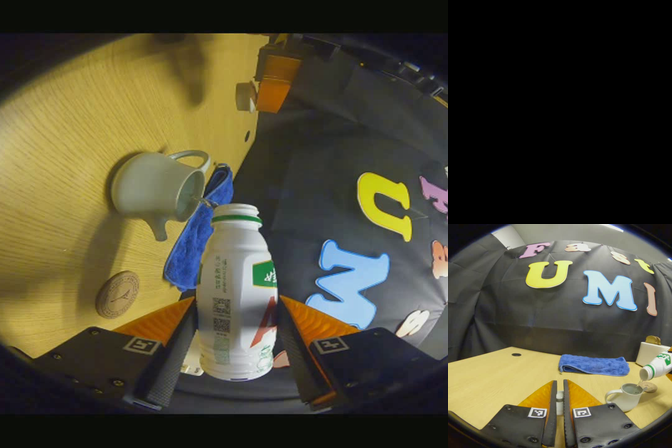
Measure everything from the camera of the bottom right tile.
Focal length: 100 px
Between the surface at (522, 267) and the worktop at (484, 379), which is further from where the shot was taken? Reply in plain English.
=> As for the worktop at (484, 379) and the surface at (522, 267), the farther away is the surface at (522, 267).
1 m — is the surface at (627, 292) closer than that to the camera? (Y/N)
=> Y
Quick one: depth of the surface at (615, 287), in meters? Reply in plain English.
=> As far as I can tell, the surface at (615, 287) is 0.541 m from the camera.
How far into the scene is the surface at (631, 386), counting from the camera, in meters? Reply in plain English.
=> The z-distance from the camera to the surface at (631, 386) is 0.169 m.
